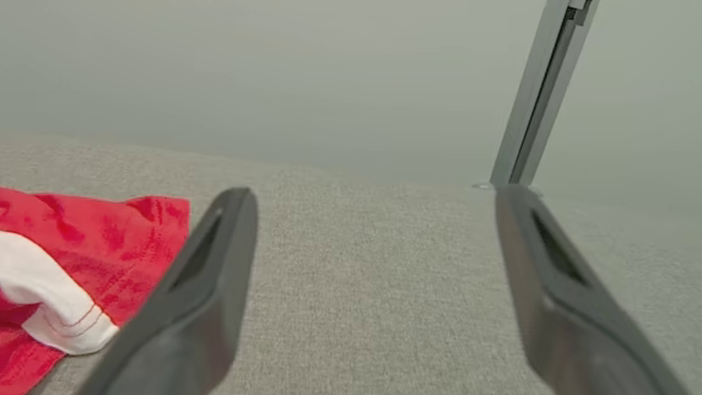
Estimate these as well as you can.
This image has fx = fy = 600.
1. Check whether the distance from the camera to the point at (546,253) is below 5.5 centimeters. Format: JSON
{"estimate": false}
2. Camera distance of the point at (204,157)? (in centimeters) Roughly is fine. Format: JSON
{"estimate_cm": 47}
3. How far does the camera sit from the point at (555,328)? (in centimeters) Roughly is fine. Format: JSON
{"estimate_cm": 8}
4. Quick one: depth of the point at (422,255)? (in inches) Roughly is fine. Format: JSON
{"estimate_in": 15}
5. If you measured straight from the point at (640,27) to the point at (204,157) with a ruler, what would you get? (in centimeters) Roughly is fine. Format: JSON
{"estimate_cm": 57}
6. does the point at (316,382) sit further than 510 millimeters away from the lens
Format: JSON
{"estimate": false}
